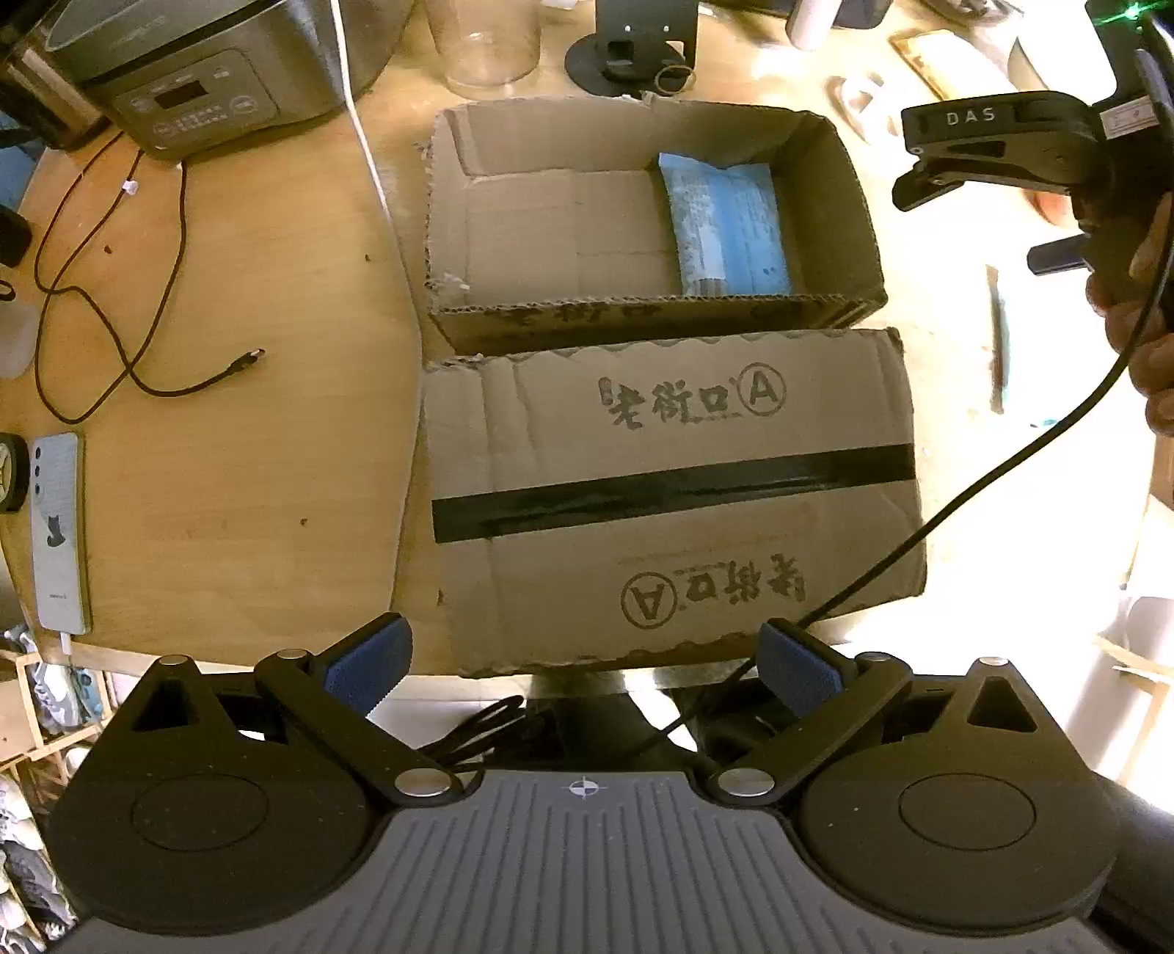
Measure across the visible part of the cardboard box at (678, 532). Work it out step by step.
Physical size ≈ 12.6 cm
Opposite edges: (661, 341), (688, 642)
Size in pixels = sqrt((688 - 661)^2 + (642 - 341)^2) = 302 px
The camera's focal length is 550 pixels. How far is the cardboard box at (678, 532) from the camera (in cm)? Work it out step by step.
Depth = focal length * physical size / size in pixels = 550 * 12.6 / 302 = 22.9 cm
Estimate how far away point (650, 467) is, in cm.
21.9
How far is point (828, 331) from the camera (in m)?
0.225
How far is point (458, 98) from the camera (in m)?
0.310
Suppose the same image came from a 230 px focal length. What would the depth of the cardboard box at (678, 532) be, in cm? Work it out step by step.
Depth = focal length * physical size / size in pixels = 230 * 12.6 / 302 = 9.6 cm
